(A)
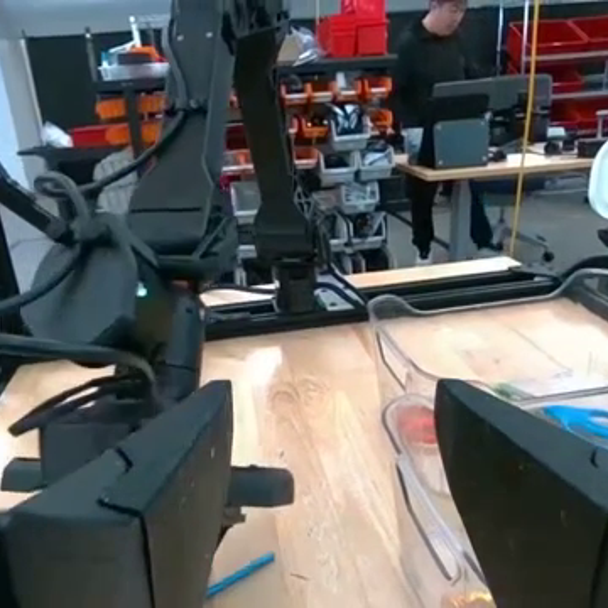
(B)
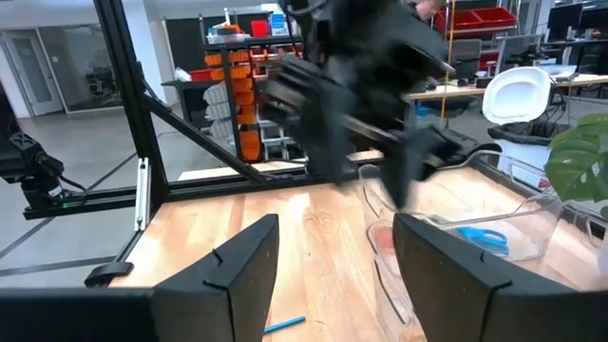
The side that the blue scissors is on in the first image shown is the right.
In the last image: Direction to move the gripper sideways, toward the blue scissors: right.
